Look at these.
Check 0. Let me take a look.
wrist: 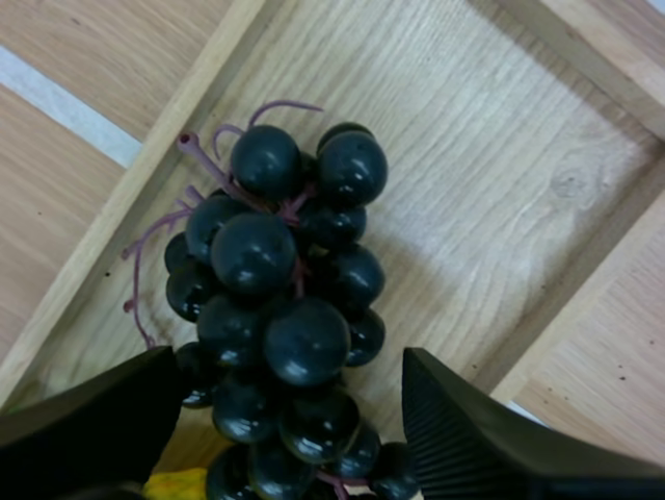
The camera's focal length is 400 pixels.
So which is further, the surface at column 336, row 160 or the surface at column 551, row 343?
surface at column 551, row 343
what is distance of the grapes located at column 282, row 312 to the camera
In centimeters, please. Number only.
9.8
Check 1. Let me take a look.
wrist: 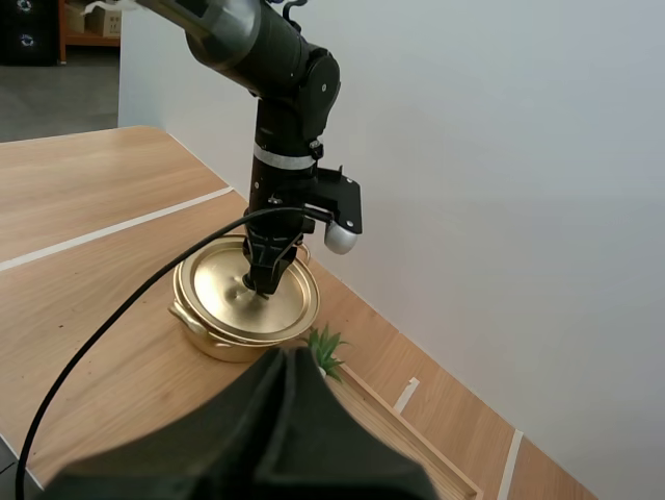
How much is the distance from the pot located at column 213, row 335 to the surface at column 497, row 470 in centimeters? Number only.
41.0
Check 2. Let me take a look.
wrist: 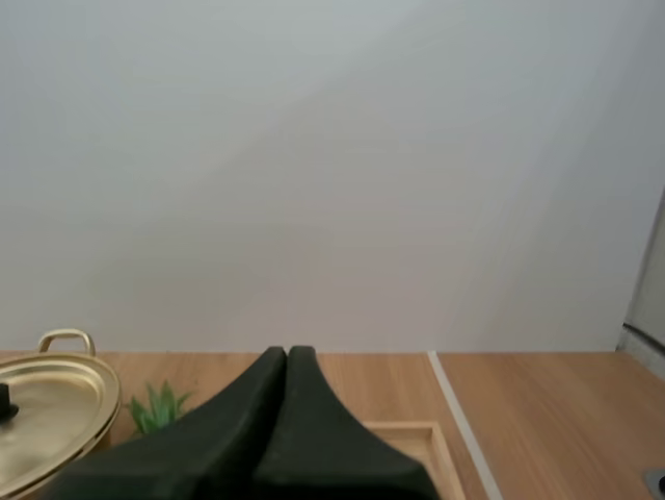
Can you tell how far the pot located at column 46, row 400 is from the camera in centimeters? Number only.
35.6
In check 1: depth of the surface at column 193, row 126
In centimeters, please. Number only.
73.0
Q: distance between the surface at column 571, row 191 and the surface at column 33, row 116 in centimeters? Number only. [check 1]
214.9
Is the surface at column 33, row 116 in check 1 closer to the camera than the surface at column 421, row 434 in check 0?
no
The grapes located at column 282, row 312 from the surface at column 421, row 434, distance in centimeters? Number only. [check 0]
4.6
